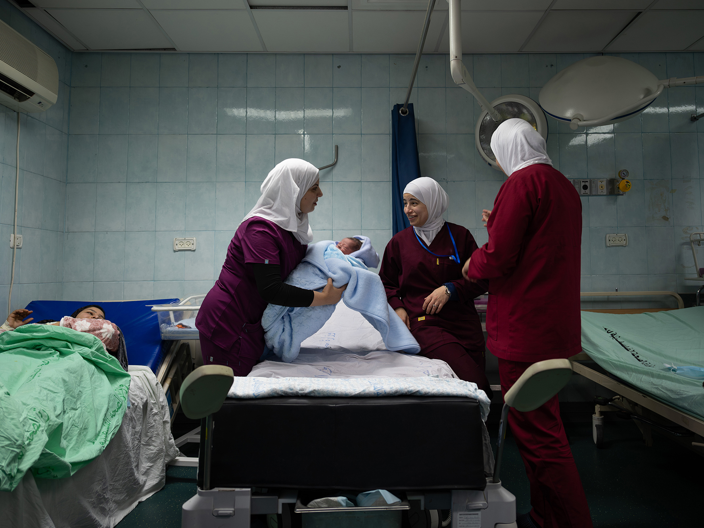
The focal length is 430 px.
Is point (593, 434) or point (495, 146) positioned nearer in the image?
point (495, 146)

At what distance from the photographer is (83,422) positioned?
167cm

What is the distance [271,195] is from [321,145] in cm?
197

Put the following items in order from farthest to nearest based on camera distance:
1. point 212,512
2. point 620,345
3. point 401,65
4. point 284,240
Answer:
point 401,65 > point 620,345 > point 284,240 > point 212,512

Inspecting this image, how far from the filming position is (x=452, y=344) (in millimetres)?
2019

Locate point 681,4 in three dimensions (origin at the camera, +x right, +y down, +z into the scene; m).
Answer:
(2.34, -1.84, 3.09)

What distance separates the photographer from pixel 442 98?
366 centimetres

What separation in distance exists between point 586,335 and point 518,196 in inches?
57.2

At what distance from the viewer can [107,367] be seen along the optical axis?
78.5 inches

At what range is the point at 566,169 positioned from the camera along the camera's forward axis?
3.67 m

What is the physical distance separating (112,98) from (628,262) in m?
4.56

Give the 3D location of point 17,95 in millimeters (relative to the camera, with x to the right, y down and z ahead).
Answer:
(-2285, -1148, 2837)

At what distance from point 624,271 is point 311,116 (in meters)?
2.92

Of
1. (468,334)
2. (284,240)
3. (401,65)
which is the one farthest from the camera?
(401,65)

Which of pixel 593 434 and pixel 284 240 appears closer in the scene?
pixel 284 240

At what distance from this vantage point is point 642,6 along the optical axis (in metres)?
3.10

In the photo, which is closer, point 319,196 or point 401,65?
point 319,196

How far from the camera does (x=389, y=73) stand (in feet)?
12.0

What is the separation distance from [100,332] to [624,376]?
2.76 metres

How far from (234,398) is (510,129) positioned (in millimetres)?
1508

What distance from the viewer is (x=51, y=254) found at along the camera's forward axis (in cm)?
339

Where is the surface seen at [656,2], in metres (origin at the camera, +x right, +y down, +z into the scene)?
(2.14, -1.84, 3.06)

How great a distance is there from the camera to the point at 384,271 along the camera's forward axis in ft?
7.92
